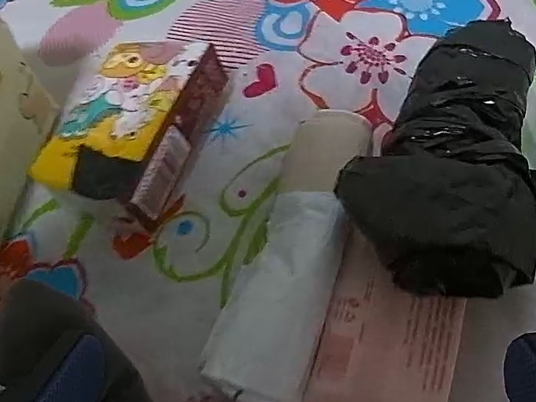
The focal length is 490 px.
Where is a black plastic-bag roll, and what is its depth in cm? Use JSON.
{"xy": [457, 172], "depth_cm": 11.9}
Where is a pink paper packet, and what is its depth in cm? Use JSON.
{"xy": [386, 368], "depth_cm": 12.8}
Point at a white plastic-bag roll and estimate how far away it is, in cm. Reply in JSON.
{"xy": [284, 290], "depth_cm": 13.5}
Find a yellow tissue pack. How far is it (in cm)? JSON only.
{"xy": [127, 133], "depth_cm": 16.4}
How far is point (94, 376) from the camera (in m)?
0.104
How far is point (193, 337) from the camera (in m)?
0.148
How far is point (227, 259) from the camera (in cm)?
16.2
